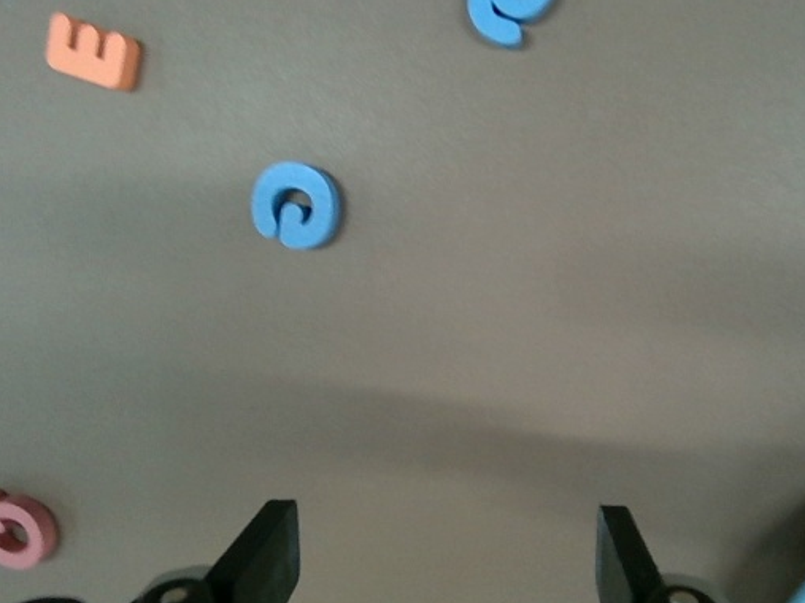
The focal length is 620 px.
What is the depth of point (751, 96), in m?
0.208
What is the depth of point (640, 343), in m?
0.228
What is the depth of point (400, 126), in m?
0.226
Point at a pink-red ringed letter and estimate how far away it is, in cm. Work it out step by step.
Pixel: (13, 529)
Edge pixels: (17, 494), (17, 568)
Apparent size = 568 - 494 = 74 px
Real size ≈ 3.5 cm
Depth = focal length * real size / apparent size = 620 * 3.5 / 74 = 29.3 cm
